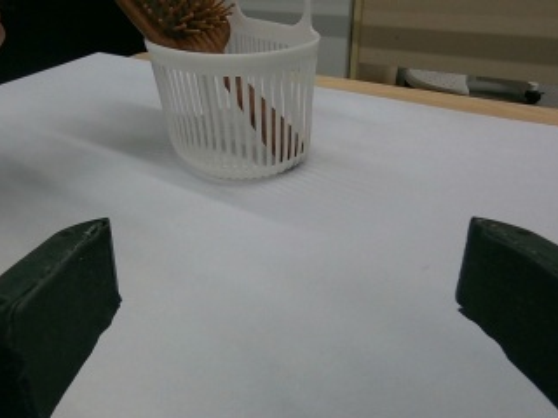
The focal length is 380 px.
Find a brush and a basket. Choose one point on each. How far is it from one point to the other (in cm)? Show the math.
Brush: at (176, 21), depth ≈ 27.6 cm
Basket: at (234, 112), depth ≈ 26.3 cm
Offset in the image plane ≈ 8.2 cm
Depth offset = 27.6 - 26.3 = 1.3 cm
Total distance = √(offset in the image plane² + depth offset²) = √(8.2² + 1.3²) = 8.3 cm
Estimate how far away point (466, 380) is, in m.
0.159
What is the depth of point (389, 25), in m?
1.314
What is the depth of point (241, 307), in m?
0.198
